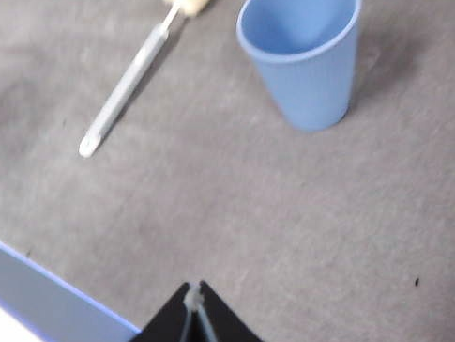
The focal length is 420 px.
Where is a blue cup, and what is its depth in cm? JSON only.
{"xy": [296, 31], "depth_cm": 33.4}
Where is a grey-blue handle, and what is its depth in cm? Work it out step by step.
Position in the image: (111, 109)
Edges: (82, 155), (163, 26)
Span in pixels = √((163 - 82)² + (155 - 26)²) = 152 px
Physical span ≈ 17.1 cm
Distance from the camera = focal length · physical span / span in pixels = 420 · 17.1 / 152 = 47.3 cm
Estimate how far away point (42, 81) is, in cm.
53.6
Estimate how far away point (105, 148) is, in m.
0.45
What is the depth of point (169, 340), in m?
0.09
